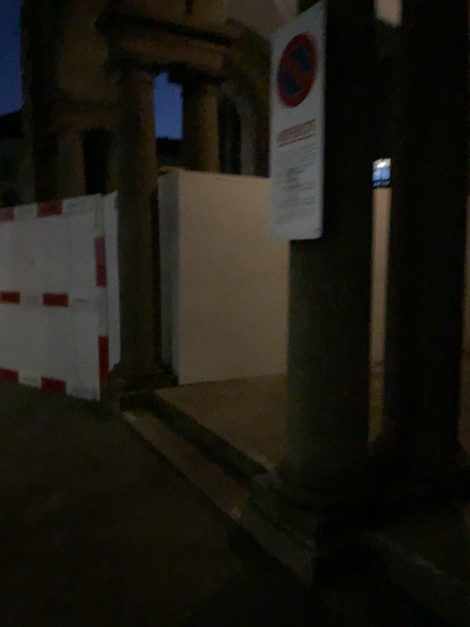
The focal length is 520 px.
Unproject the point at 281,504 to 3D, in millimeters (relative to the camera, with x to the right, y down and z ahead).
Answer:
(235, 980, 2584)

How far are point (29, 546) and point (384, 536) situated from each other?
179cm

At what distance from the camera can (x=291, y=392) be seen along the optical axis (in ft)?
8.45

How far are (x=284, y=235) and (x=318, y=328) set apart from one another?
472mm

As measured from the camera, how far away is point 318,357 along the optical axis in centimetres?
245

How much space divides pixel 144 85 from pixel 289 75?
2951mm

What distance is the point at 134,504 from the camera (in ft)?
10.3

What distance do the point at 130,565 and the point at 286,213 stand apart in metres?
1.85

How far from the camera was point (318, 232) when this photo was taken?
2.38m

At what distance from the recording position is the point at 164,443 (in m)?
4.11

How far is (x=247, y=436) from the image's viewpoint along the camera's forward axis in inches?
149

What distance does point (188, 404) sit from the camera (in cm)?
470

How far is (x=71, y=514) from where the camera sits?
304 centimetres

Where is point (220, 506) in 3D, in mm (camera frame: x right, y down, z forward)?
(-81, 1179, 3070)

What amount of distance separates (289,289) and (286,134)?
0.74 metres

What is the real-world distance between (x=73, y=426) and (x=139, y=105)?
301 cm

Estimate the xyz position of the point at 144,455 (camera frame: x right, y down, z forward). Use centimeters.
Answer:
(-67, 111, 388)

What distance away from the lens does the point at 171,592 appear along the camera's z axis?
2305 millimetres
